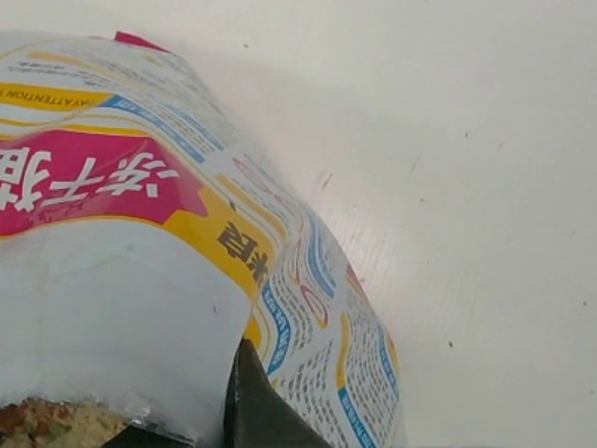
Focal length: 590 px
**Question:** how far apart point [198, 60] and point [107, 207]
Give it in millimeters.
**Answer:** 321

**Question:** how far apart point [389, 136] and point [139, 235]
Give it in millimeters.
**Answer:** 355

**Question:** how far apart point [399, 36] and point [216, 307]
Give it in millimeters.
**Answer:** 380

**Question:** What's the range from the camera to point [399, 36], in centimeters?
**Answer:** 45.2

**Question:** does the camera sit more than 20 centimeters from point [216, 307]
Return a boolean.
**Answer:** false

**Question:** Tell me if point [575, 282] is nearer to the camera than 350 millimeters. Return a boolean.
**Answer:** false

